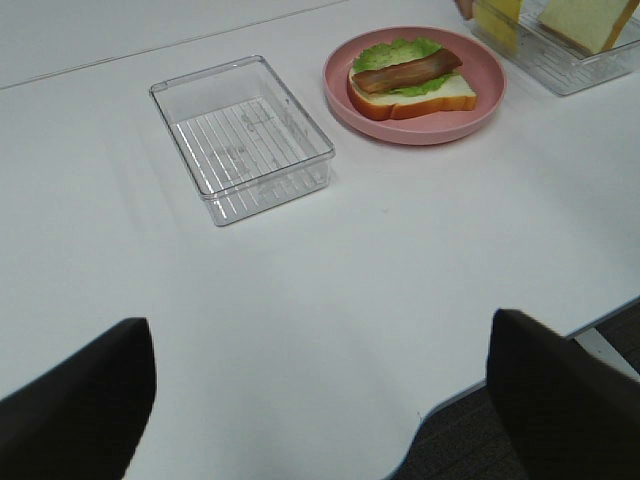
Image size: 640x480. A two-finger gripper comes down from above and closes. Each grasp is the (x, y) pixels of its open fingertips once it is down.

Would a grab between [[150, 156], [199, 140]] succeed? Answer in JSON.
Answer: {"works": true}

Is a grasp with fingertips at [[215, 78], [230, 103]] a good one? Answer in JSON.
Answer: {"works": true}

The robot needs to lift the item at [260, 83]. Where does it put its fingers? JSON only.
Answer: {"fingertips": [[272, 129], [317, 114]]}

